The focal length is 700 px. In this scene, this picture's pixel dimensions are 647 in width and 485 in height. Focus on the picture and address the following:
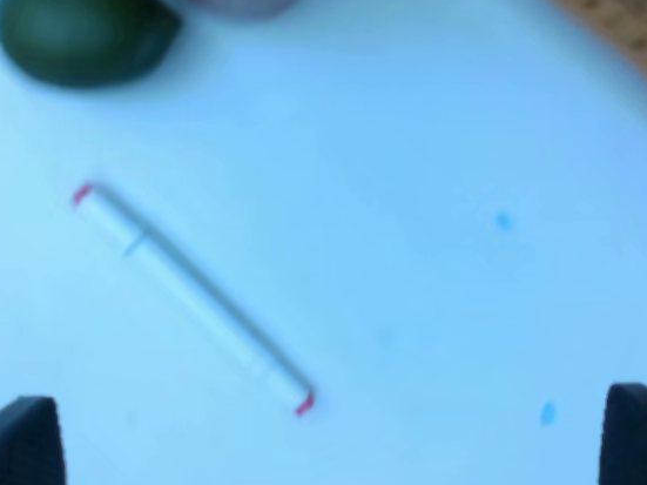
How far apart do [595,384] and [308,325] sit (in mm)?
149

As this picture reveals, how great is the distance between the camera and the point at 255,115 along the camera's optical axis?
0.339 metres

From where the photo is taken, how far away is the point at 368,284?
35.0 centimetres

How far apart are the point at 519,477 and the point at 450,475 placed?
3.6 centimetres

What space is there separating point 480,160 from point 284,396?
0.495 feet

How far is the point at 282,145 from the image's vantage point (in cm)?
34.1

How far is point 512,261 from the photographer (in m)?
0.355

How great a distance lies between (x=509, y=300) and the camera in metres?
0.356

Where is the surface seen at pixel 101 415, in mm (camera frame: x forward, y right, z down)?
(346, -109, 84)

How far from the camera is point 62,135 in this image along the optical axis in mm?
334

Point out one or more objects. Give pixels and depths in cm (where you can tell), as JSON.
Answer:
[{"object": "light orange basket", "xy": [621, 13]}, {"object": "green round fruit", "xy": [88, 26], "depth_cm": 29.0}, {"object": "white marker", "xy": [194, 298], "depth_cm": 34.3}]

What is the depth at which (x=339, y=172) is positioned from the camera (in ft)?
1.128

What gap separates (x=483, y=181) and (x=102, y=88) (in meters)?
0.184

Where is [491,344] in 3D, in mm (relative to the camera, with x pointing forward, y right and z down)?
(358, 84, 51)

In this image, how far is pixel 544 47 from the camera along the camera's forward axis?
348 millimetres
